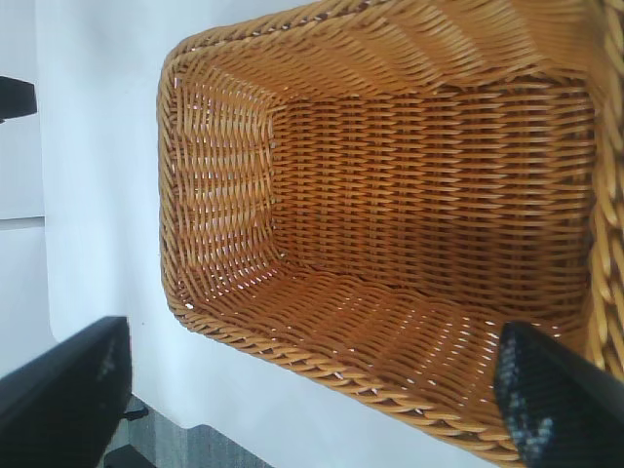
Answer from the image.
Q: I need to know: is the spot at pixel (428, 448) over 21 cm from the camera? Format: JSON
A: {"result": true}
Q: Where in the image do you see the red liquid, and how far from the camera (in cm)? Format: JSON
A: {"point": null, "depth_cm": null}
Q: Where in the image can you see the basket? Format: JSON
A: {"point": [224, 322]}
